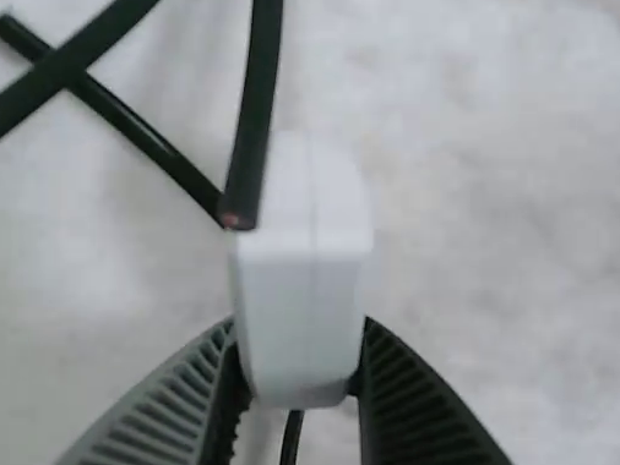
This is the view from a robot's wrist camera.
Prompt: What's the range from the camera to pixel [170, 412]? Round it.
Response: 9 centimetres, roughly.

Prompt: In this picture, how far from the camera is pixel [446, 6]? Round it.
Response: Its depth is about 11 centimetres.

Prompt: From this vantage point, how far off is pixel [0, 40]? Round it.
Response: About 11 centimetres from the camera.

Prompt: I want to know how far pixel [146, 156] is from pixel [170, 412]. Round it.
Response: That's roughly 6 centimetres.

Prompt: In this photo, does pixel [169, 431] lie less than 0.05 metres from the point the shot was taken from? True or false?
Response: False

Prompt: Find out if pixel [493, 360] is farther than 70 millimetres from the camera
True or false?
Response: True

